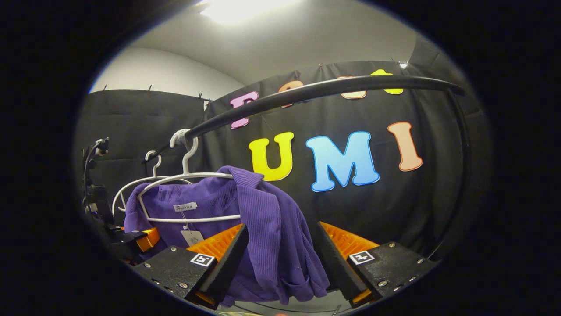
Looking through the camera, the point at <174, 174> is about 102.7 centimeters away.
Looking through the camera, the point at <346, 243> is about 9.0 centimeters away.
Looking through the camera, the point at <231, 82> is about 215.4 centimeters away.
